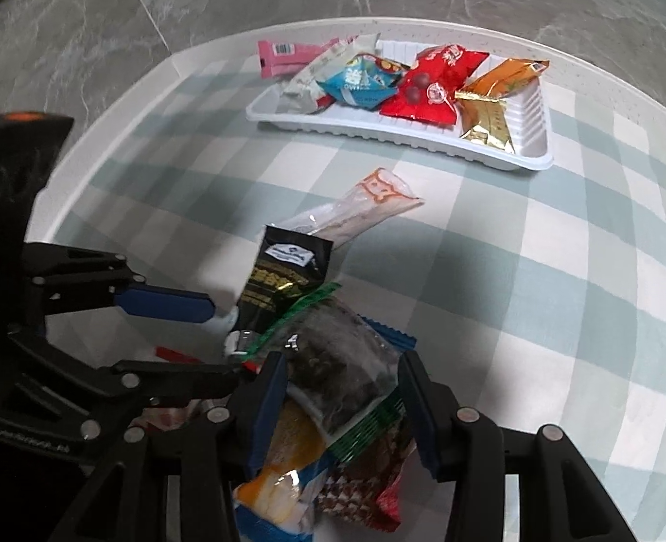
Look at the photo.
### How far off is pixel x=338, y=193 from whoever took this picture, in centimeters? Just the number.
21.8

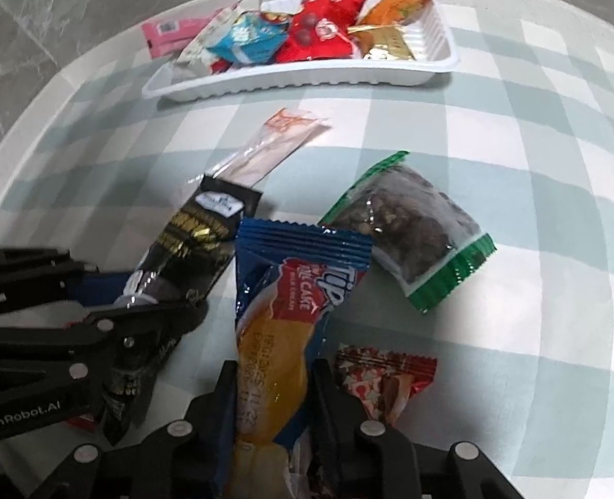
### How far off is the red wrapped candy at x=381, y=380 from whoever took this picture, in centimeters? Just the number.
11.0

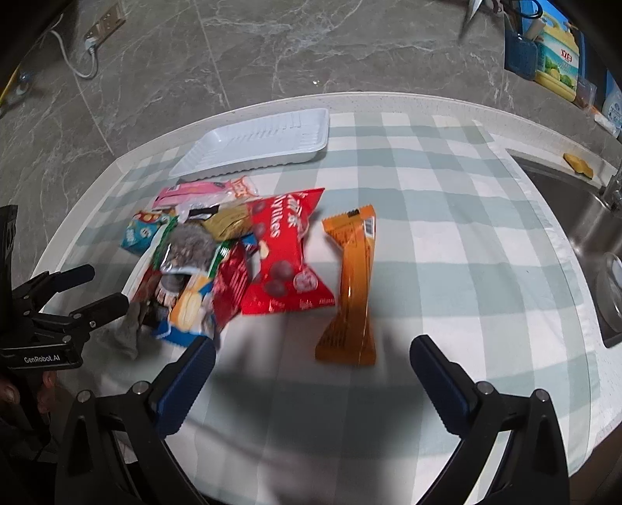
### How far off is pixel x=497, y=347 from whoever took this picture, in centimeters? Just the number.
13.6

